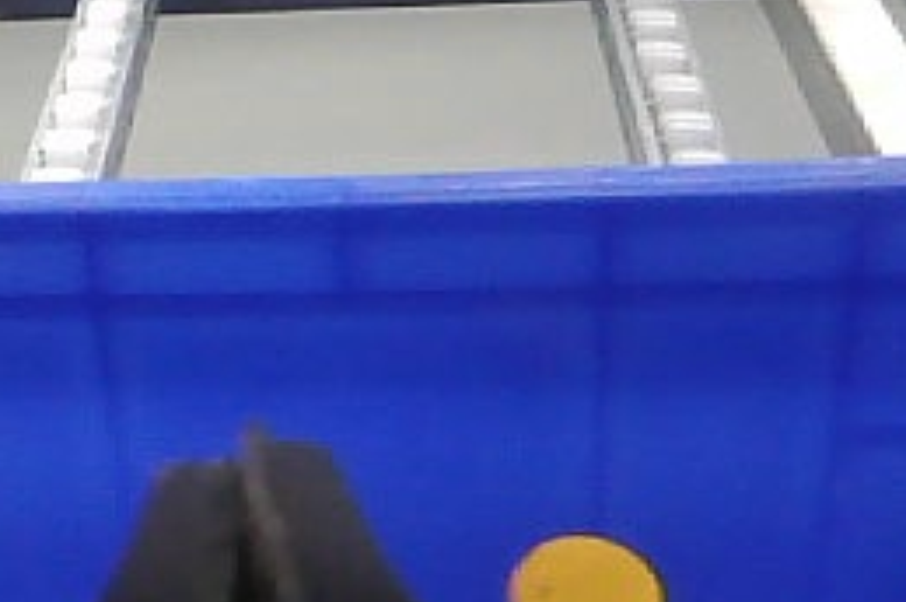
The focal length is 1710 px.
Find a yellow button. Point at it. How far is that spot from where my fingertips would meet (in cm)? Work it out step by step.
Where the fingertips would meet: pixel (243, 582), depth: about 11.7 cm
Yellow button: pixel (582, 593), depth: about 43.1 cm
Forward = object depth - fingertip depth = 43.1 - 11.7 = 31.4 cm
Right of the fingertips: about 8.7 cm
Down from the fingertips: about 8.7 cm
Total distance = sqrt(forward^2 + right^2 + down^2) = sqrt(31.4^2 + 8.7^2 + 8.7^2) = 33.7 cm
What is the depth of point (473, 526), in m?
0.50
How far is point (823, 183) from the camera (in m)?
0.44
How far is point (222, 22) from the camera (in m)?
1.07
